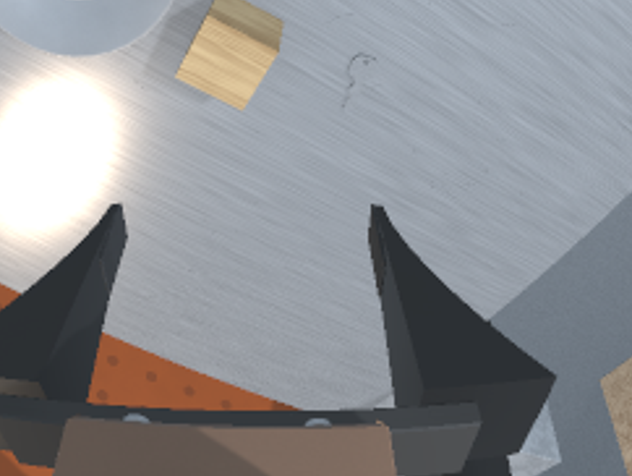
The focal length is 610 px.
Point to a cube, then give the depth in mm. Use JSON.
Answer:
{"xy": [231, 51], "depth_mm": 361}

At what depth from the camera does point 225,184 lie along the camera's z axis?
1.629ft

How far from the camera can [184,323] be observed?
0.624 metres

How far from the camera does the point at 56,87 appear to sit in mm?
436

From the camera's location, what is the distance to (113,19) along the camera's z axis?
0.384 meters
